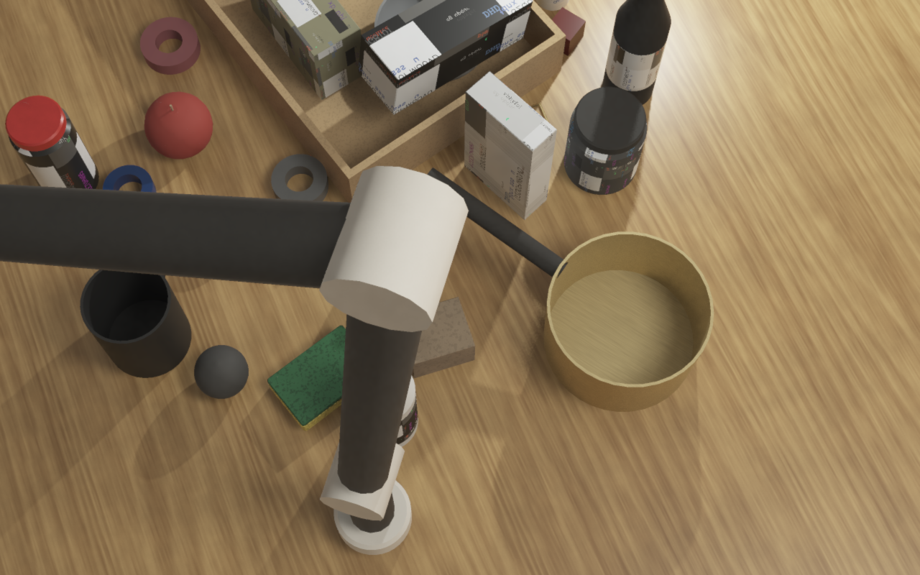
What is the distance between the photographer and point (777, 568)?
4.353 ft

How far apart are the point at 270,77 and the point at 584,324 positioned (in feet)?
1.453

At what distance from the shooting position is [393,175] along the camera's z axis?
2.135 feet

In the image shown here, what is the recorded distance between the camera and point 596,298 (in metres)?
1.432

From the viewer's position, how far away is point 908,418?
4.549ft

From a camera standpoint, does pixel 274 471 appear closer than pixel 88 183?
Yes

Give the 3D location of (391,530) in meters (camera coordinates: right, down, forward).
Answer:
(-0.069, 0.243, 1.305)

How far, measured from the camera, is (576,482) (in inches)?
53.52

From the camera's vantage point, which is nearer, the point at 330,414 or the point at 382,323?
the point at 382,323

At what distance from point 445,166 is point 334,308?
0.696 feet

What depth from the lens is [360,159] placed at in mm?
1496

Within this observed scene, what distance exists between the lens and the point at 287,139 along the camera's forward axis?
1509mm

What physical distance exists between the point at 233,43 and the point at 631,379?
1.933ft

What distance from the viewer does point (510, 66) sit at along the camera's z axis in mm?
1459

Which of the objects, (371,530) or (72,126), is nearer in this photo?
(371,530)

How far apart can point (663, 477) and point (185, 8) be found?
0.792m

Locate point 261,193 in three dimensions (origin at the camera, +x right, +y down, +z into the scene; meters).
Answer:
(-0.225, -0.106, 1.483)

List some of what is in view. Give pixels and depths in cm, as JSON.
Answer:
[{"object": "jar", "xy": [49, 144], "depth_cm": 135.3}, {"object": "mug", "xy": [133, 317], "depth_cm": 142.2}]
